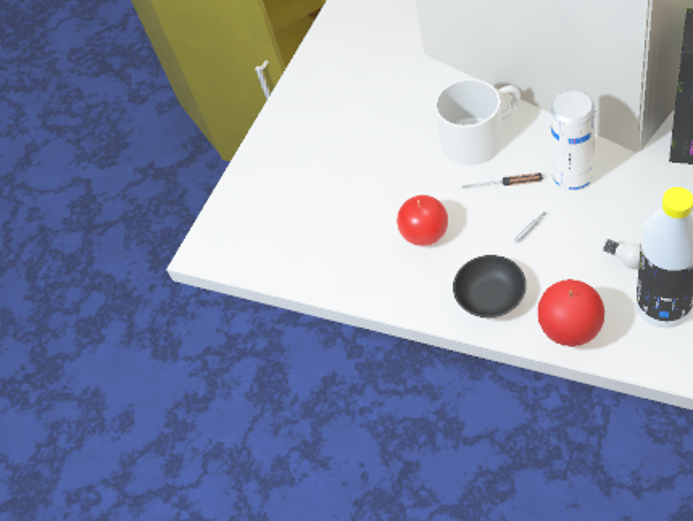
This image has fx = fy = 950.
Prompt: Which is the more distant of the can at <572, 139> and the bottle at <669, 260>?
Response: The can.

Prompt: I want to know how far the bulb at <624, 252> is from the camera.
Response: 1.086 metres.

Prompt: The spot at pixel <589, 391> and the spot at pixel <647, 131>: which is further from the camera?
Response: The spot at pixel <589, 391>.

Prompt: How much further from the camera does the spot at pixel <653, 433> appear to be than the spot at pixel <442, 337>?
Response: 0.644 metres.

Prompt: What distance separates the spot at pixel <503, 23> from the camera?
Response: 1.188 metres.

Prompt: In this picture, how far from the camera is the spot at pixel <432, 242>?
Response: 1.152 metres.

